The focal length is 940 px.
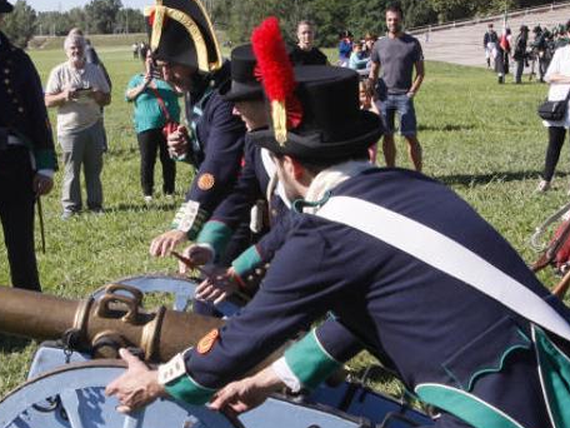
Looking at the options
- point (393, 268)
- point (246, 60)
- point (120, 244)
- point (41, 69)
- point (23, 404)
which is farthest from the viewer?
point (41, 69)

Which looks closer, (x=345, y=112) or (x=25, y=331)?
(x=345, y=112)

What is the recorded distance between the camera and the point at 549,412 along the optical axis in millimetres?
2217

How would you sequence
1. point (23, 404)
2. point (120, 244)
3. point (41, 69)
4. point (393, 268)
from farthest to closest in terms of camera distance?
point (41, 69)
point (120, 244)
point (23, 404)
point (393, 268)

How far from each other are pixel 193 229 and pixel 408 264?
7.75ft

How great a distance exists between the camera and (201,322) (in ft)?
10.8

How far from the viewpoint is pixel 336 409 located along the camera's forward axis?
10.8ft

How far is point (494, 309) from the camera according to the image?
7.21ft

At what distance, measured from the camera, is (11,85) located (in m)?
5.44

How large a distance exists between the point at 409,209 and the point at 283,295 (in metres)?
0.37

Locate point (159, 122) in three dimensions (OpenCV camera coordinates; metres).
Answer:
(-1.38, -1.01, 10.33)

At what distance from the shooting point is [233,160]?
4413 mm

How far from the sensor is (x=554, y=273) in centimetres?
735

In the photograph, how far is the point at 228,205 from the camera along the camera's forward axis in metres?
4.46

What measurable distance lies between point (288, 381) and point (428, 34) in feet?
200

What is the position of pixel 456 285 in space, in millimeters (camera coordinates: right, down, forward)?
(392, 165, 2195)

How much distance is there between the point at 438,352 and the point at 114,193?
9121mm

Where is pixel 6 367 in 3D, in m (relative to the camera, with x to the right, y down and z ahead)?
(-1.61, 0.89, 5.35)

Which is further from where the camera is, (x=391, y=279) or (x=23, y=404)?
(x=23, y=404)

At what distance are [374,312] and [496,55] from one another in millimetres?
33264

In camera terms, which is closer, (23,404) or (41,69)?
(23,404)

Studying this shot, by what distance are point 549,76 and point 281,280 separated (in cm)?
939

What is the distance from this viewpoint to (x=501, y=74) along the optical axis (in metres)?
31.3
